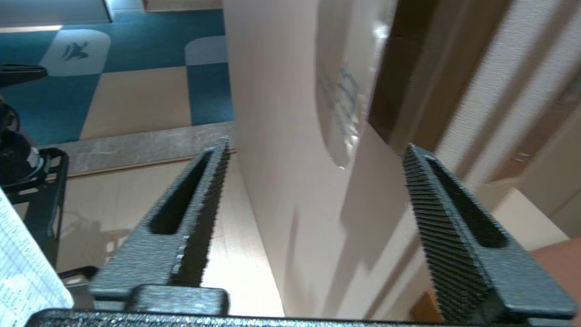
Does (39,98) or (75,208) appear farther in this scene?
(39,98)

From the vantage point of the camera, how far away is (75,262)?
1.017 meters

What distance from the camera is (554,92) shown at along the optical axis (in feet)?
0.450

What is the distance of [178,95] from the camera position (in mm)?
1738

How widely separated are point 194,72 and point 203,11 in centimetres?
109.0

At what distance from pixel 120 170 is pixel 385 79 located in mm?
1384

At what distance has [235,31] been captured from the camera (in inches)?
30.96

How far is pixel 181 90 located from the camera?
1771 mm

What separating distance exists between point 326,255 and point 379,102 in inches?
10.92

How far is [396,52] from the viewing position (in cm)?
18.5

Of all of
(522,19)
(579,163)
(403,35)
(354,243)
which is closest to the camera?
(522,19)

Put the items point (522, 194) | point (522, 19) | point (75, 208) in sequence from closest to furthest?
point (522, 19)
point (522, 194)
point (75, 208)

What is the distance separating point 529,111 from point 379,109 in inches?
3.39

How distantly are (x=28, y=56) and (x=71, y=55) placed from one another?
0.268 m

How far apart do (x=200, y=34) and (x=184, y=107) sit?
974 mm

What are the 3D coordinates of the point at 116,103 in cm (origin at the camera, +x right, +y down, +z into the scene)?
(-97.2, -33.0, 165.0)

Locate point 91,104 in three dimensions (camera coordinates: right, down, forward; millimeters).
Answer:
(-1102, -325, 1632)

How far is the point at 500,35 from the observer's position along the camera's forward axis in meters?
0.141

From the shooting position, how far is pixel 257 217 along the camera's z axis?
1100 millimetres

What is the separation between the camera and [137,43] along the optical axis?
2.178 metres

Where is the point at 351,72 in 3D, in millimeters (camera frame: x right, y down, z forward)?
(29, -44, 145)

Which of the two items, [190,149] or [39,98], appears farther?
[39,98]

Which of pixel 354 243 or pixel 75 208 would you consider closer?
pixel 354 243
